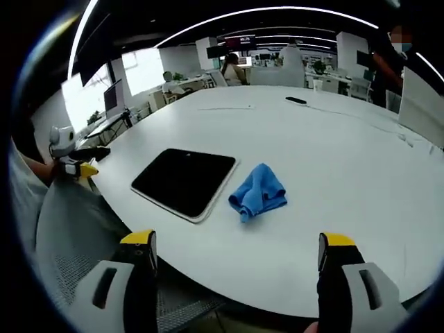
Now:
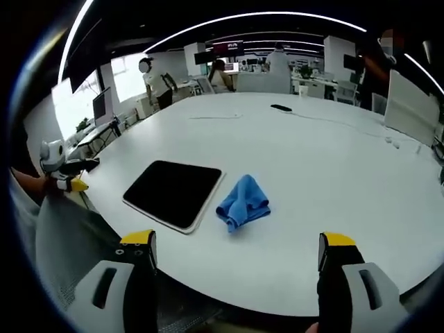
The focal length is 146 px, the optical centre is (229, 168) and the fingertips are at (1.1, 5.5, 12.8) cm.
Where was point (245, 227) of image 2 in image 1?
[259, 217]
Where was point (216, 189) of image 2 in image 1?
[229, 178]
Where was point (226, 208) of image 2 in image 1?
[240, 197]
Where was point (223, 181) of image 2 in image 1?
[237, 170]
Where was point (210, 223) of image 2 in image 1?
[222, 212]
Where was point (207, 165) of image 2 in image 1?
[220, 153]
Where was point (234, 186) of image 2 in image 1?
[249, 174]
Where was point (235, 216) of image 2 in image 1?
[250, 205]
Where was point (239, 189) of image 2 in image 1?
[254, 177]
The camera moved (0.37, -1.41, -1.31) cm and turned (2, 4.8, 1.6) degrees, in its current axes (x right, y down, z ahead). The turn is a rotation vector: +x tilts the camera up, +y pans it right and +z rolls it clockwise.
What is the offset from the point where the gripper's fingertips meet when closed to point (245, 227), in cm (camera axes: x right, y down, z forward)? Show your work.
Match in image 1: (259, 217)
Lens distortion: small
With the camera's turn undone = (259, 217) rotated by (-2, -4.8, -1.6) degrees = (248, 221)
Shift in y = 221 − 227 = -6 px, too small to triangulate
Depth by eye ≈ 21.6 cm
Right of the camera ≈ 2.6 cm
Down from the camera ≈ 9.3 cm
From the fingertips = (right, down, depth) − fingertips = (2.6, 9.3, 21.6) − (1.1, 5.5, 12.8) = (1.5, 3.8, 8.8) cm
Would closing now pinch that exact spot? no
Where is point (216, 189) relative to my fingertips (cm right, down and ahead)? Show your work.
Match in image 1: (229, 178)
Lens distortion: small
With the camera's turn undone = (229, 178) rotated by (-2, -4.8, -1.6) degrees = (217, 183)
Shift in y = 183 − 189 = -6 px, too small to triangulate
Depth by eye ≈ 28.3 cm
Right of the camera = (x − centre x) × depth ÷ focal length = (216 − 229) × 28.3 ÷ 146 = -2.5 cm
Down from the camera = (y − centre y) × depth ÷ focal length = (189 − 168) × 28.3 ÷ 146 = 4.1 cm
From the fingertips = (right, down, depth) − fingertips = (-2.5, 4.1, 28.3) − (1.1, 5.5, 12.8) = (-3.6, -1.4, 15.5) cm
Would closing now pinch that exact spot? no
